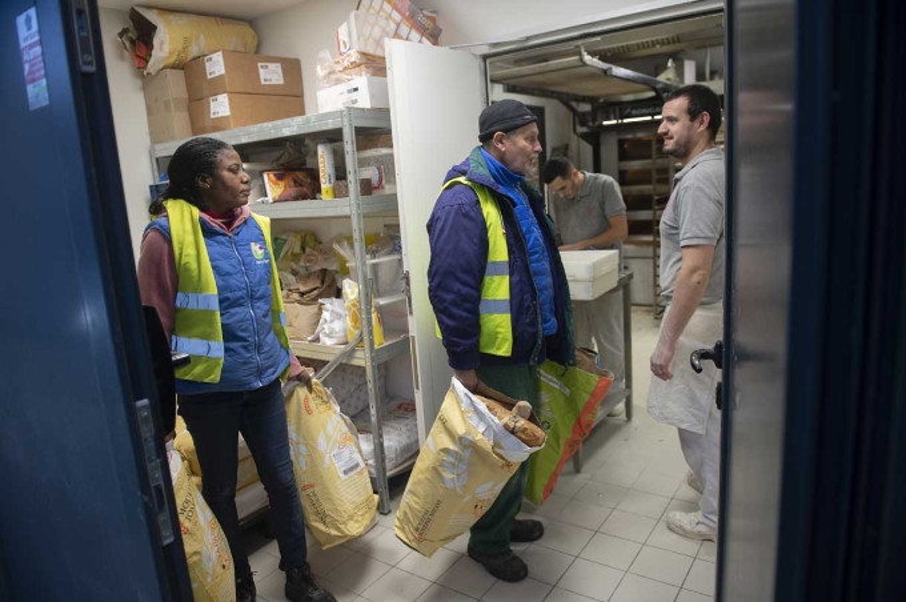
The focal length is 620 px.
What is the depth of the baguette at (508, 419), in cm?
191.7
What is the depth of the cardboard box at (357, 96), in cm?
272.9
